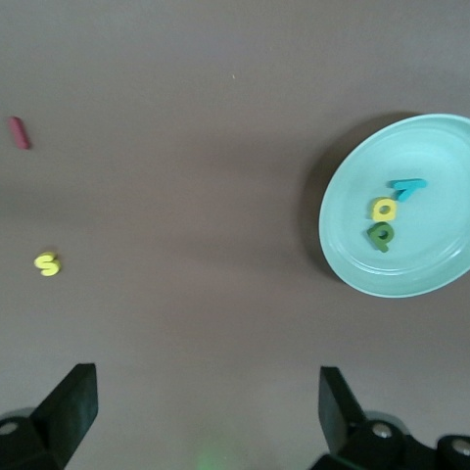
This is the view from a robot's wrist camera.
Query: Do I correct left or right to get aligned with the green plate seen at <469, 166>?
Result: To reach the green plate seen at <469, 166>, the hand has to go right.
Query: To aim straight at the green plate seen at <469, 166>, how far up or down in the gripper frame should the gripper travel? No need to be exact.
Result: To line the gripper up with the green plate seen at <469, 166> in its own frame, it must move 10 cm up.
